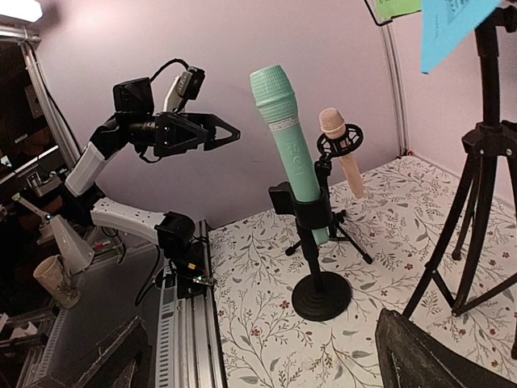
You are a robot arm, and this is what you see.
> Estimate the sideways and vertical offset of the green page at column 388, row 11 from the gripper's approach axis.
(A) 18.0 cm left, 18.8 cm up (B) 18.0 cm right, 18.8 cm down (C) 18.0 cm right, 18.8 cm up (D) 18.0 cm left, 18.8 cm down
(C)
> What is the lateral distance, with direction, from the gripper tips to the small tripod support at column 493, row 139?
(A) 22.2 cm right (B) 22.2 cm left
(A)
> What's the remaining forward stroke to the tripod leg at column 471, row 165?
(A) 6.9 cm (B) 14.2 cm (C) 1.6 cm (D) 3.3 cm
(B)
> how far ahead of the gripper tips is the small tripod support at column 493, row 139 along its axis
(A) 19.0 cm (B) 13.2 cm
(B)
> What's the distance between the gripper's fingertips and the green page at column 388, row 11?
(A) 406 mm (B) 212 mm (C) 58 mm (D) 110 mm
(A)
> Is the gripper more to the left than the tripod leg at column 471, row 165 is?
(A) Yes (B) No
(A)
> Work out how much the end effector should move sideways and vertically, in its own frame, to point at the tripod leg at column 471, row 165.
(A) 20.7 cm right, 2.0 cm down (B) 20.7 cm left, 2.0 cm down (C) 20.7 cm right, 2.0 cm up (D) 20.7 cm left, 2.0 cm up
(C)
